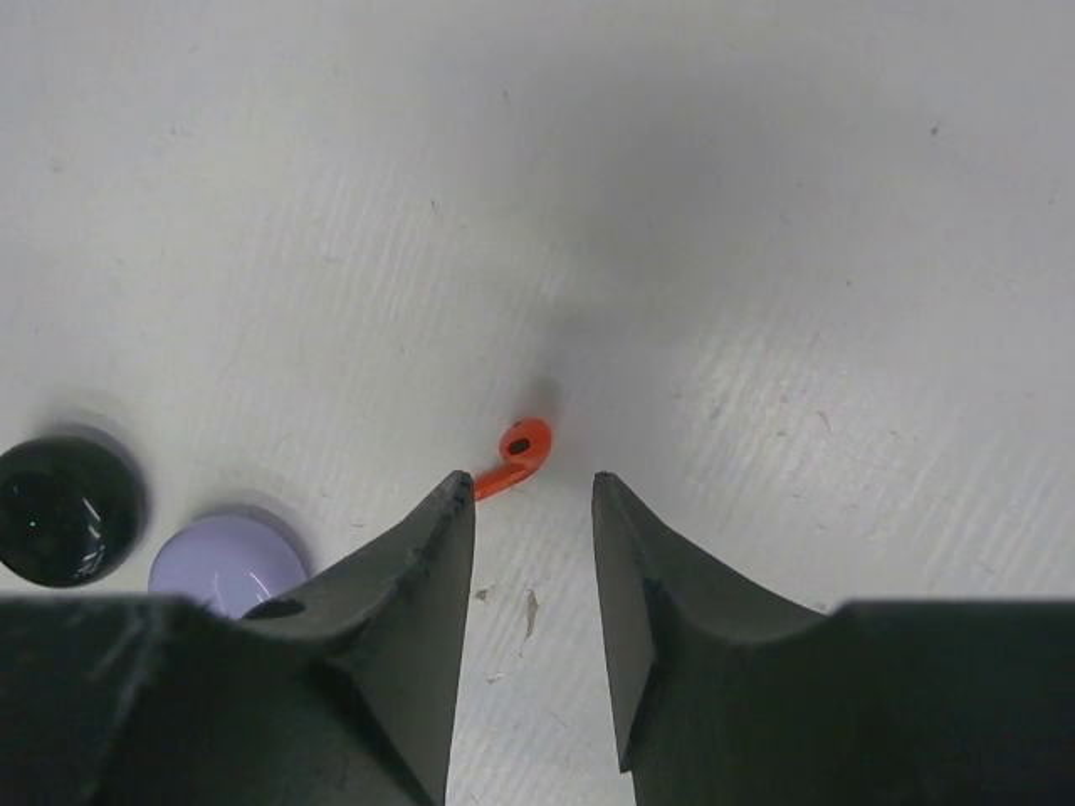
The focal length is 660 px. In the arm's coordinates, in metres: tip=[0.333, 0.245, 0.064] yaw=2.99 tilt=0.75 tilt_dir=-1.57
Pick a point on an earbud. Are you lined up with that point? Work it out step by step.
Earbud: at (528, 440)
Where the gripper would land if lowered vertically: (555, 446)
Gap right in the picture: about -0.008 m
Gap up in the picture: about 0.002 m
Picture right, in the arm's axes = (cos(yaw), sin(yaw)) = (cos(2.99), sin(2.99)) = (-0.989, 0.151)
Picture up, in the arm's axes = (-sin(yaw), cos(yaw)) = (-0.151, -0.989)
Move = gap right * picture right + gap up * picture up = -0.008 * (-0.989, 0.151) + 0.002 * (-0.151, -0.989) = (0.008, -0.003) m
New position = tip + move = (0.333, 0.245) + (0.008, -0.003) = (0.341, 0.242) m
Distance to move = sqrt(0.008^2 + (-0.003)^2) = 0.009 m
Lined up (within 0.02 m)? 0.009 < 0.02, so yes
